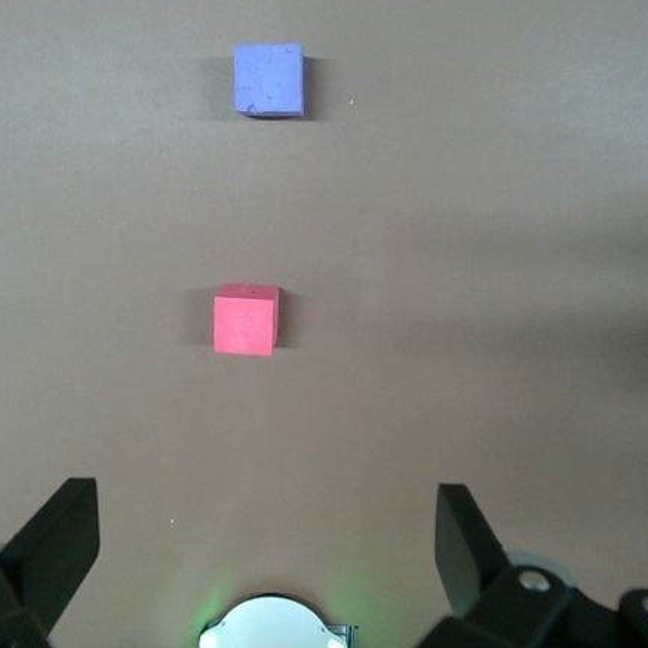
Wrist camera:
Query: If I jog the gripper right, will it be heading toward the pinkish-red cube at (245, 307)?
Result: No
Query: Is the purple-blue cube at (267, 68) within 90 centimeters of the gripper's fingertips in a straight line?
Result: Yes
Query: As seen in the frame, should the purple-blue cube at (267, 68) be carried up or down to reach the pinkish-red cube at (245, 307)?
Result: Down
